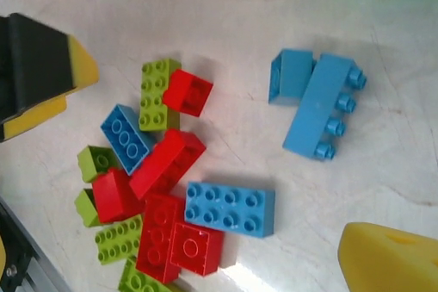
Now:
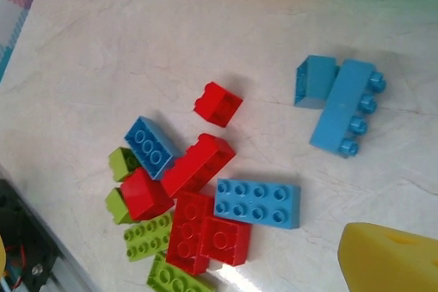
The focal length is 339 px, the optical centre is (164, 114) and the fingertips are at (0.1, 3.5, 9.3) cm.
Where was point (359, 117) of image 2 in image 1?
[336, 118]
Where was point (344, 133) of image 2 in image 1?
[320, 136]
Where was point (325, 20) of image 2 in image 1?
[303, 7]
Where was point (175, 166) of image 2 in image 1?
[145, 165]
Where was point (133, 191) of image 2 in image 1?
[103, 192]
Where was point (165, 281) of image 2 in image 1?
[137, 287]
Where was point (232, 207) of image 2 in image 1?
[203, 213]
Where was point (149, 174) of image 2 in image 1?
[125, 169]
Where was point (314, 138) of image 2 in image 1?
[287, 141]
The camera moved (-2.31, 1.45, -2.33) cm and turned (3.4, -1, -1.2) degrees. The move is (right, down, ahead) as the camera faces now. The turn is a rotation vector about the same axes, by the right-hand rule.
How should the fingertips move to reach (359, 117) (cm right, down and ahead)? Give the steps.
In image 1: (336, 118)
Lens distortion: small
Without the rotation = (336, 118) rotated by (-3.4, 1, 1.2) degrees = (344, 142)
Disparity in y = 142 - 117 = 25 px
Pixels from centre = 142 - 114 = 28 px
Depth = (focal length × move down - pixels from centre × move ahead) / disparity = (339 × 1.45 - 28 × (-2.33)) / 25 = (491.55 - (-65.24)) / 25 = 556.79 / 25 = 22.3 cm
Right of the camera = (x - centre x) × depth / focal length = (359 - 164) × 22.3 / 339 = 12.8 cm
Down from the camera = (y - centre y) × depth / focal length = (117 - 114) × 22.3 / 339 = 0.2 cm
From the fingertips = (right, down, depth) - fingertips = (12.8, 0.2, 22.3) - (0.1, 3.5, 9.3) = (12.7, -3.3, 13.0) cm
Between the fingers? no
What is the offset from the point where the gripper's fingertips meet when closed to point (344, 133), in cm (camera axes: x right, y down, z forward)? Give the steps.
In image 1: (320, 136)
Lens distortion: small
Without the rotation = (320, 136) rotated by (-3.4, 1, 1.2) degrees = (327, 160)
Disparity in y = 160 - 133 = 27 px
Pixels from centre = 160 - 114 = 46 px
Depth = (focal length × move down - pixels from centre × move ahead) / disparity = (339 × 1.45 - 46 × (-2.33)) / 27 = (491.55 - (-107.18)) / 27 = 598.73 / 27 = 22.2 cm
Right of the camera = (x - centre x) × depth / focal length = (344 - 164) × 22.2 / 339 = 11.8 cm
Down from the camera = (y - centre y) × depth / focal length = (133 - 114) × 22.2 / 339 = 1.2 cm
From the fingertips = (right, down, depth) - fingertips = (11.8, 1.2, 22.2) - (0.1, 3.5, 9.3) = (11.7, -2.3, 12.9) cm
Between the fingers? no
